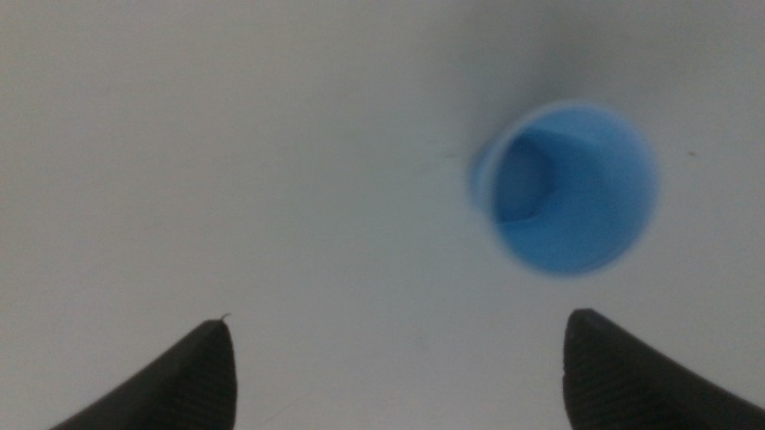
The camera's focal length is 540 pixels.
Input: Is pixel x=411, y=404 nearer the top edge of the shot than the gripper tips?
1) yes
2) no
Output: 2)
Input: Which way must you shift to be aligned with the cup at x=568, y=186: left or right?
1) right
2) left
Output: 1)
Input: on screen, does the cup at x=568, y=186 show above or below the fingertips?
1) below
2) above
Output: 2)
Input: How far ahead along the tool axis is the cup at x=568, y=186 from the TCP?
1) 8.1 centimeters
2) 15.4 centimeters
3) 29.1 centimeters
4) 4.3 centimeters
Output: 2)
